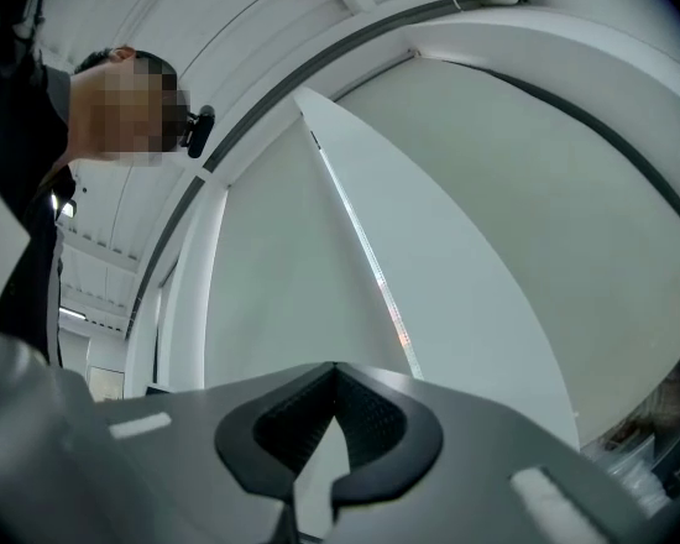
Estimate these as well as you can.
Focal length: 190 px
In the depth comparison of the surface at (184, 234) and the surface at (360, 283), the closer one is the surface at (360, 283).
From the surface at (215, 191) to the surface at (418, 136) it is 129.3 centimeters.
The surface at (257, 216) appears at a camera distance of 71.6 centimeters.
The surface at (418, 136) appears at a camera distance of 47.7 centimeters.
